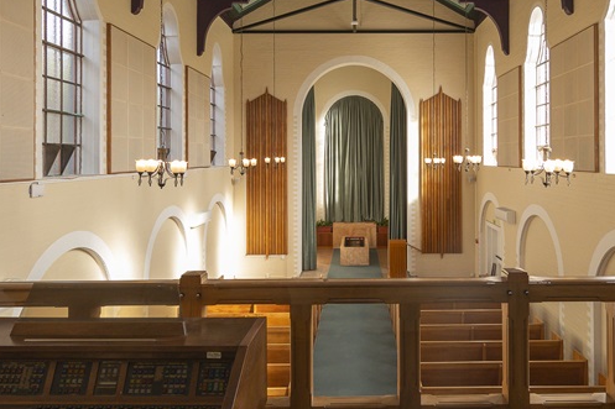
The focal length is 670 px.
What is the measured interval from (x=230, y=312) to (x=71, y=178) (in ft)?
13.5

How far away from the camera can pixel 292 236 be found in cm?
1540

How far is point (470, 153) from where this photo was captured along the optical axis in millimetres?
14415

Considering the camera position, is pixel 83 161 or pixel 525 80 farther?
pixel 525 80

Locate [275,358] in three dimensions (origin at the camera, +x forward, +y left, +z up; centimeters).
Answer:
(805, 37, -184)

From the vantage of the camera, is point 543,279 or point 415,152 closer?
point 543,279

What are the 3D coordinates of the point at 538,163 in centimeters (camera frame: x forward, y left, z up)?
(880, -312, 55)

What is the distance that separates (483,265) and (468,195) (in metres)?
1.74

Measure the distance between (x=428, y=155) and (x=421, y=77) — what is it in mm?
1740

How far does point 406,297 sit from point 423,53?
13.0 meters

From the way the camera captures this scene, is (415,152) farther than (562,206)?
Yes

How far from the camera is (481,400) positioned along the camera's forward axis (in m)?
2.32

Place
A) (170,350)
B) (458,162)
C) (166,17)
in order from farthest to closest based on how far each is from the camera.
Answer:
(458,162)
(166,17)
(170,350)

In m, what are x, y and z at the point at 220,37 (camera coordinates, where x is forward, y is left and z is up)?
(13.70, 1.77, 3.45)

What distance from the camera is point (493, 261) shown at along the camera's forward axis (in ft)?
43.1

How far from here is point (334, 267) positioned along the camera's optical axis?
1668 centimetres

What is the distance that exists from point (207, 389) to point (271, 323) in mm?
7629

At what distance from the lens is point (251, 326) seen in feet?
6.94

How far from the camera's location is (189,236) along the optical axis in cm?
1110

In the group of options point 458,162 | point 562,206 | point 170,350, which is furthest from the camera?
point 458,162

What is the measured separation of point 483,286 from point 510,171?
961 cm

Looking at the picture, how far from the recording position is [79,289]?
223 cm

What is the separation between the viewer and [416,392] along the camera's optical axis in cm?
229
